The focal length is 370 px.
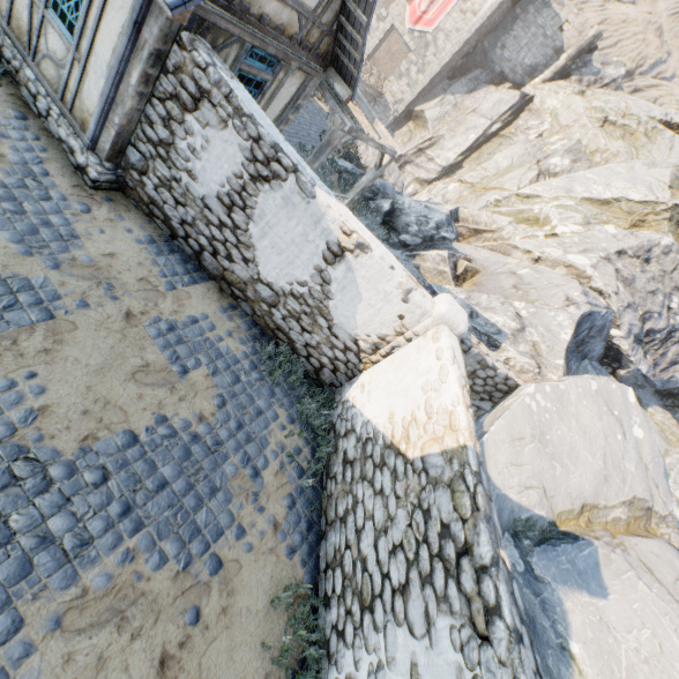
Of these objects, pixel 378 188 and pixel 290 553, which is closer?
pixel 290 553

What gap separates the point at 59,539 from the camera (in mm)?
3973

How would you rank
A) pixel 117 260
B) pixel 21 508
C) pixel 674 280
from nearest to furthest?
pixel 21 508, pixel 117 260, pixel 674 280

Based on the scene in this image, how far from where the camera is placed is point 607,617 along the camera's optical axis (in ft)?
14.6

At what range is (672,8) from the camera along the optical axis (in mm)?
67786

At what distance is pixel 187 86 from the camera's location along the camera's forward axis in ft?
18.3

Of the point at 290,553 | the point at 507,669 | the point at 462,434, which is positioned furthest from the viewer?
the point at 290,553

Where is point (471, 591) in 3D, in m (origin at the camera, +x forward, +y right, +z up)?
(4.05, 1.43, -2.72)

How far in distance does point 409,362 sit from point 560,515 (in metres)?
3.36

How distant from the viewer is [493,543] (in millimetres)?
4180

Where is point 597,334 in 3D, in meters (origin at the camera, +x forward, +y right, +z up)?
(12.40, 8.63, 0.18)

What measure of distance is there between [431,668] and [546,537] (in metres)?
2.61

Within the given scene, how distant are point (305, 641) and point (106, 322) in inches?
211

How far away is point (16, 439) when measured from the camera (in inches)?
163

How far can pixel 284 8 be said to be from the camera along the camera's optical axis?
6300 millimetres

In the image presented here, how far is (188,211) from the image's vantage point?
22.1 ft

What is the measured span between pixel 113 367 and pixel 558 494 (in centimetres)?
714

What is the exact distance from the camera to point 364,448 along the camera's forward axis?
20.9ft

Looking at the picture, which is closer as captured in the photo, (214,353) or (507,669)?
(507,669)

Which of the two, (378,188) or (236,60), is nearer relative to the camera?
(236,60)

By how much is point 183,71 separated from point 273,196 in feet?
7.13

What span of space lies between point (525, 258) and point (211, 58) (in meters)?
12.2

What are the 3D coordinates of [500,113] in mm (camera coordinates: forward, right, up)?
(30237, 13304, 18680)
